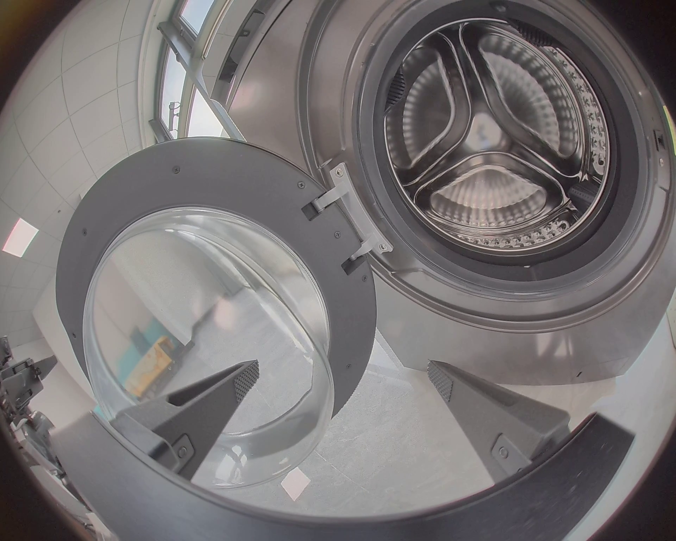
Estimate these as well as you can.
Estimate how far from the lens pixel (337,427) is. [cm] Roughly 43.3 centimeters from the viewpoint.
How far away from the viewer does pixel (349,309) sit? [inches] 9.0 inches, roughly.
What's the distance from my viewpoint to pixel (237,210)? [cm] Looks like 16.2 centimeters.
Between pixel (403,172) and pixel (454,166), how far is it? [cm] The distance is about 13.2 centimeters.
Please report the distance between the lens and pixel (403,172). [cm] It's roughly 43.2 centimeters from the lens.
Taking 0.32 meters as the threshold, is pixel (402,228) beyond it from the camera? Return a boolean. false
